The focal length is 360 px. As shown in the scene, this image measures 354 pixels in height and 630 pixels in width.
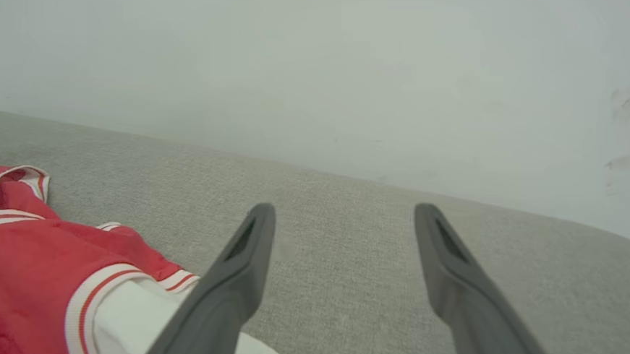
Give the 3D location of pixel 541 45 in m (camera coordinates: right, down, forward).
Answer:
(0.308, -0.180, 0.462)

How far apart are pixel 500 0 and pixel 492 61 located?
0.078m

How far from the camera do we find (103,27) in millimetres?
611

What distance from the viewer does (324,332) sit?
0.214m

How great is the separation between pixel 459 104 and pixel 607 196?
288mm

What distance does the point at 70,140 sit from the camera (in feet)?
1.416

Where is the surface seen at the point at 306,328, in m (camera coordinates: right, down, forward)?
(-0.005, 0.094, 0.215)

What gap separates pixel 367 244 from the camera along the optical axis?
294 mm

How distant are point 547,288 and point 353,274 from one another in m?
0.163

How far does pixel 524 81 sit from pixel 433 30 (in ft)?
0.493

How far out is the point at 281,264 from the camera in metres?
0.263

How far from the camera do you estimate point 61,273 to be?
18.4 cm

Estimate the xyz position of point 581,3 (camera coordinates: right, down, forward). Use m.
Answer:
(0.343, -0.225, 0.429)

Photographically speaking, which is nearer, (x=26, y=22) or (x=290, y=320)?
(x=290, y=320)

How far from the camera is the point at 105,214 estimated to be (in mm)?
296

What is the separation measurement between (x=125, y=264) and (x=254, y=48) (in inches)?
17.47

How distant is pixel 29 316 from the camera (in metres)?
0.178

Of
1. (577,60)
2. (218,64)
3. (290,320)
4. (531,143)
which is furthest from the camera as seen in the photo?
(218,64)

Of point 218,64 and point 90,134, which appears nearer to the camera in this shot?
point 90,134

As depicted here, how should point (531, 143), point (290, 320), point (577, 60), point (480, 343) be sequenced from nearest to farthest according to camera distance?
point (480, 343) → point (290, 320) → point (577, 60) → point (531, 143)

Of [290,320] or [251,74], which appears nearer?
[290,320]

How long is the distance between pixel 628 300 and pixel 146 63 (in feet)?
2.349

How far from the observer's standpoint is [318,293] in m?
0.241
